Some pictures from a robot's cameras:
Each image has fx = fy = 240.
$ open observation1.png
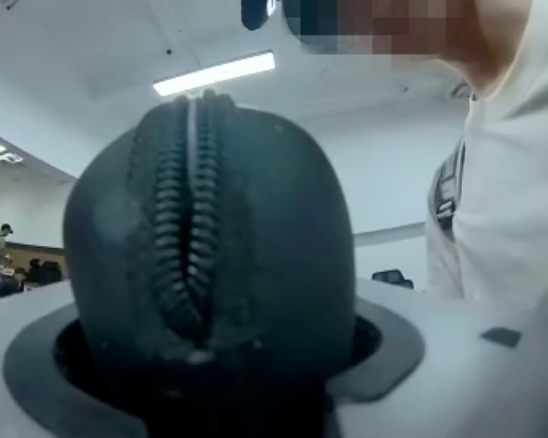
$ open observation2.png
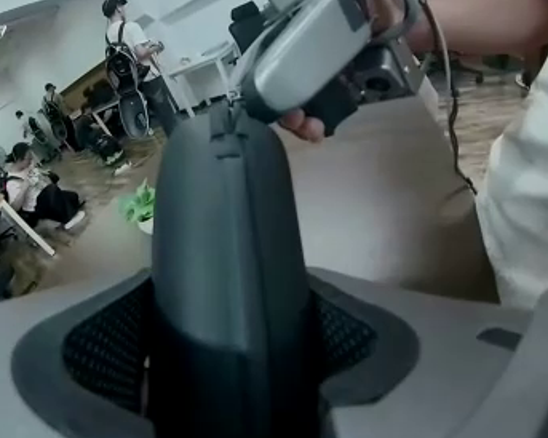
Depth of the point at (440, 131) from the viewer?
0.41 m
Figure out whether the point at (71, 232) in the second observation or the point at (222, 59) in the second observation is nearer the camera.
The point at (71, 232) in the second observation
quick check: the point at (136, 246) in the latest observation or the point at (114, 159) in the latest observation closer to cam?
The point at (136, 246) in the latest observation
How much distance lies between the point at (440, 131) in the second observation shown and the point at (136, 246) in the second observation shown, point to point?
0.62 m
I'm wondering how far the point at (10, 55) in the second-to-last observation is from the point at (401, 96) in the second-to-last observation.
4.77 m
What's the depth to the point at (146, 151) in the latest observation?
2.86 m
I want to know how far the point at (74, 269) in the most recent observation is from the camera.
0.44 m
